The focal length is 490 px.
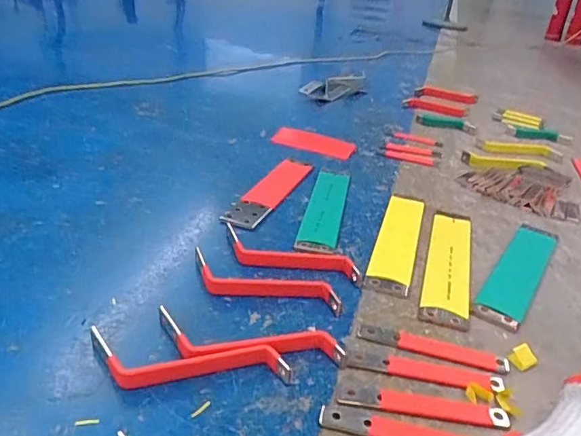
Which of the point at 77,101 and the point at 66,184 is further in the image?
the point at 77,101

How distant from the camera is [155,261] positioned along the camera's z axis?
857 mm

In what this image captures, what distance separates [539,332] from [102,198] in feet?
2.769

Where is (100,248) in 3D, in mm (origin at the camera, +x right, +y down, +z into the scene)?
(-334, 53, 869)

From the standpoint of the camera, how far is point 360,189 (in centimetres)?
117.8

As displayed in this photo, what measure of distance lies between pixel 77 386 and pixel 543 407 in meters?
0.607

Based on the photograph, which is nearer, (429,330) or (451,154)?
(429,330)

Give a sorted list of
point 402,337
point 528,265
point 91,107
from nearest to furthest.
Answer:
point 402,337 < point 528,265 < point 91,107

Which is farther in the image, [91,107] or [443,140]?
[443,140]

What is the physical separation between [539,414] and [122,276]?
2.106ft

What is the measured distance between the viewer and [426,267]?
0.902 meters

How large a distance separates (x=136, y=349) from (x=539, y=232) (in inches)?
33.91

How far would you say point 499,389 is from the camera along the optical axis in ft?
2.193

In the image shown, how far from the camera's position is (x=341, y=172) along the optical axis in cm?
124.7

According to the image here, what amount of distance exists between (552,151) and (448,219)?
0.637m

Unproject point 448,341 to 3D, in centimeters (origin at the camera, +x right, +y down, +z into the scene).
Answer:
(24.4, 18.9, 74.7)

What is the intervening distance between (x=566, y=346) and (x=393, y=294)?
273 millimetres

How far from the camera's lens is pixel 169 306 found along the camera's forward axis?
754 mm

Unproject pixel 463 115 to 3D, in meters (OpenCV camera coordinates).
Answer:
(0.638, -0.378, 1.787)

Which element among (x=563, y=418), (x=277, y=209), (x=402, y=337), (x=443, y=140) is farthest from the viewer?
(x=443, y=140)

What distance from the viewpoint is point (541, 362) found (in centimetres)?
71.6

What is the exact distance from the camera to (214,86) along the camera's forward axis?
171.4 cm

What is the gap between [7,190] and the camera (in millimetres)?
993
